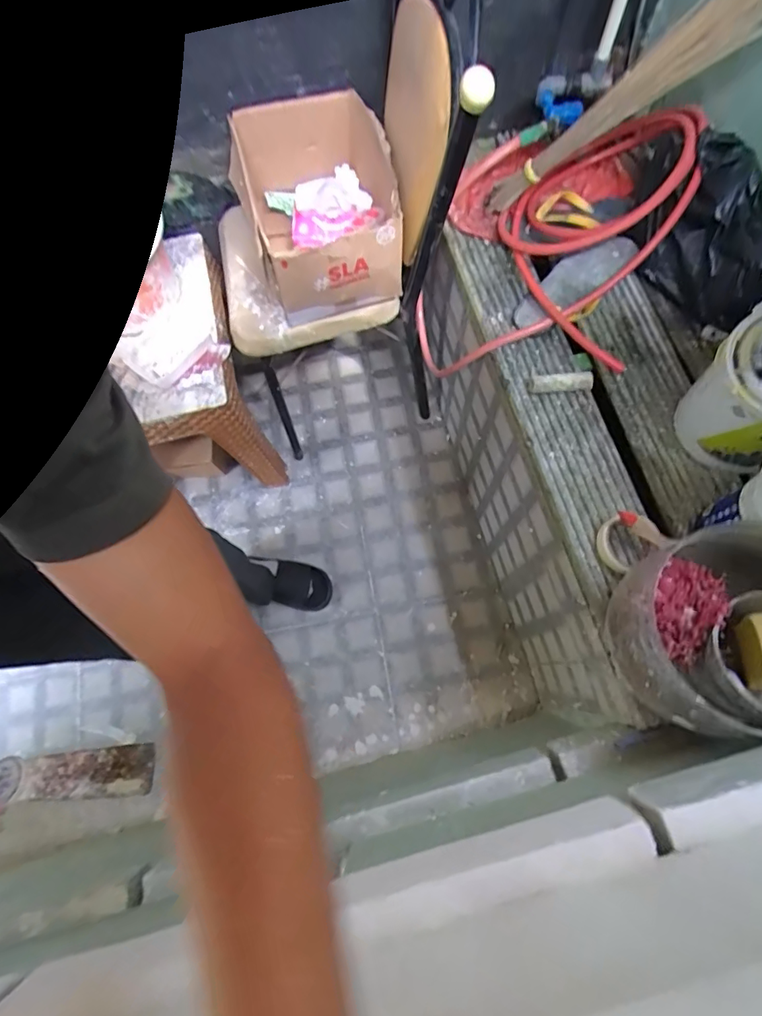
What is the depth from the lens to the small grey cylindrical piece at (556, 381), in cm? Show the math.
Opposite edges: (527, 386), (593, 380)
Physical size across the view: about 11.7 cm
Size in pixels = sqrt((593 - 527)^2 + (386 - 380)^2) = 66 px
Focal length: about 490 px
Depth = focal length * physical size / size in pixels = 490 * 11.7 / 66 = 86.9 cm
